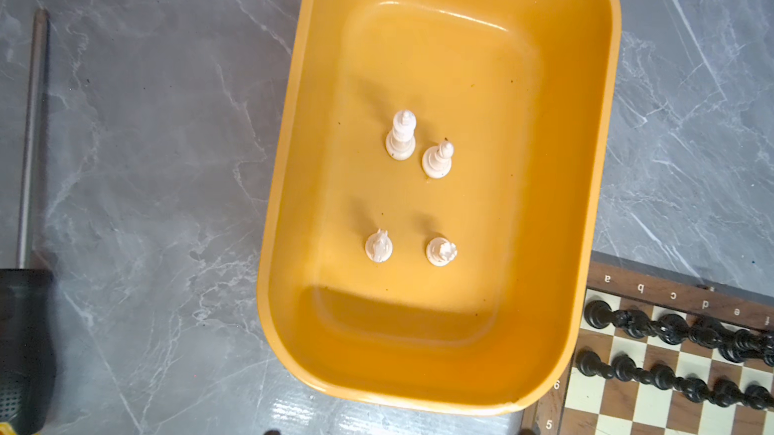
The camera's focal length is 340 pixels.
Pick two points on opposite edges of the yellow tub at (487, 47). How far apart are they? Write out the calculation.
True size ~ 16.4 cm
Opposite edges: (277, 153), (597, 200)
Apparent size = sqrt((597 - 277)**2 + (200 - 153)**2) = 323 px
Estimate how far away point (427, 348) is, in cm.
22.9
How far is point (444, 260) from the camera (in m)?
0.221
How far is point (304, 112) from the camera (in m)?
0.178
